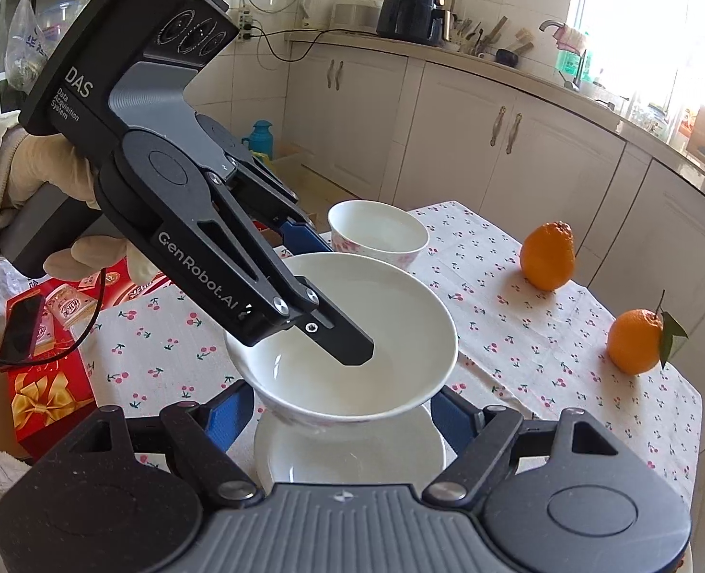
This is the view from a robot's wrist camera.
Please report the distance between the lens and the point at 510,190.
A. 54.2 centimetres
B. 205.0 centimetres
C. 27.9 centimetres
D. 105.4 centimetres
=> D
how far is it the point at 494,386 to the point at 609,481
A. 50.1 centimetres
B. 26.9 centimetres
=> B
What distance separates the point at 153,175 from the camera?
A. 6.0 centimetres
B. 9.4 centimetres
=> B
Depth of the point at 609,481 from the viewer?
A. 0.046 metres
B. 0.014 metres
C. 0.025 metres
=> A
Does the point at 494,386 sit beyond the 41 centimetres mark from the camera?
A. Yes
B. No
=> B
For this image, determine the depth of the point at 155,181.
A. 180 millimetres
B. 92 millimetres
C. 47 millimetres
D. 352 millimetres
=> B
